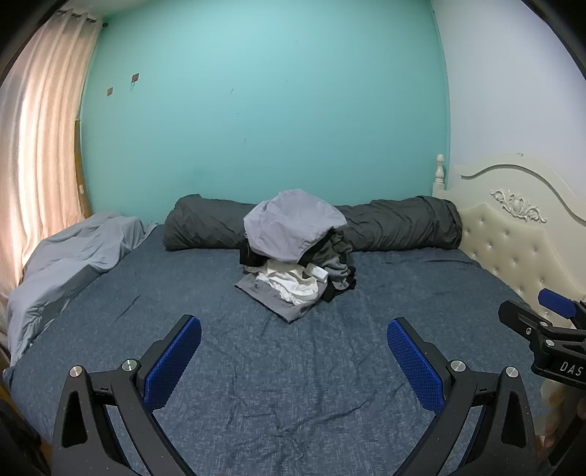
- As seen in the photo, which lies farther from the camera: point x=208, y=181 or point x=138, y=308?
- Point x=208, y=181
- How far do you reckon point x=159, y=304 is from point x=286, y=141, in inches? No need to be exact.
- About 44 inches
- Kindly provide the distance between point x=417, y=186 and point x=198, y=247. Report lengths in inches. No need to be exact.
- About 57 inches
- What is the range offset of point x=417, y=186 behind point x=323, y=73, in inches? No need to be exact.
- About 11 inches
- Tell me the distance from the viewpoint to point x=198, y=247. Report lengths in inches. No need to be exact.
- About 45 inches
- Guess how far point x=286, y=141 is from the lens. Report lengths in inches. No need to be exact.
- About 49 inches
